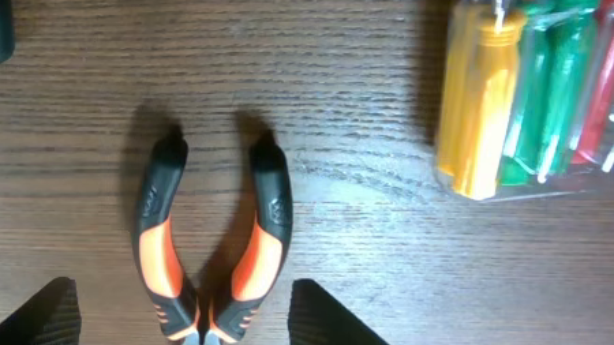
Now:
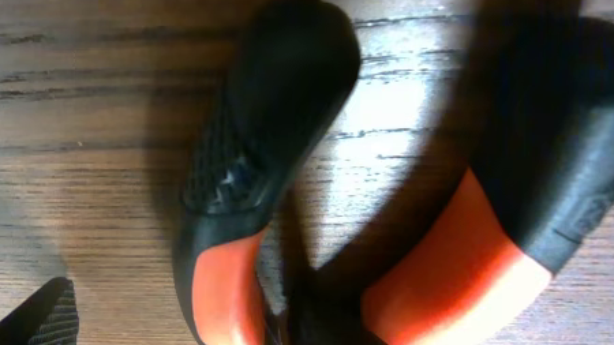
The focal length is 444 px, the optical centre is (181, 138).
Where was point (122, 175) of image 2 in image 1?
[100, 207]
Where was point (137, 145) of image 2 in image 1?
[108, 192]
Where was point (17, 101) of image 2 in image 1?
[56, 171]
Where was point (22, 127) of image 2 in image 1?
[56, 182]
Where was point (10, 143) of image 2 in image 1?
[49, 190]
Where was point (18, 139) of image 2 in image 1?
[53, 188]
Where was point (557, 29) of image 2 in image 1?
[265, 152]
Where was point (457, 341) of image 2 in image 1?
[252, 288]
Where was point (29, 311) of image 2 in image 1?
on the gripper
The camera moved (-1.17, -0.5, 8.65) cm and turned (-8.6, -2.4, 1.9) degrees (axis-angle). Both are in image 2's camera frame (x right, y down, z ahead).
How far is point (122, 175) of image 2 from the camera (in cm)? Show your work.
In image 1: (100, 207)
Lens distortion: small
Without the rotation = (100, 207) rotated by (8.6, 2.4, -1.9) degrees = (121, 142)
Shift in y = 142 − 175 = -33 px
Pixels from centre = 142 − 138 = 4 px
Depth = (focal length × move down − pixels from centre × move ahead) / shift = (444 × (-0.5) − 4 × 8.65) / (-33) = (-222 − 34.6) / (-33) = -256.6 / (-33) = 7.8 cm
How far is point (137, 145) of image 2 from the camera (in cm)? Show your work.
In image 1: (108, 192)
Lens distortion: small
Without the rotation = (108, 192) rotated by (8.6, 2.4, -1.9) degrees = (128, 127)
Shift in y = 127 − 145 = -18 px
Pixels from centre = 127 − 138 = -11 px
Depth = (focal length × move down − pixels from centre × move ahead) / shift = (444 × (-0.5) − (-11) × 8.65) / (-18) = (-222 − (-95.15)) / (-18) = -126.85 / (-18) = 7.0 cm
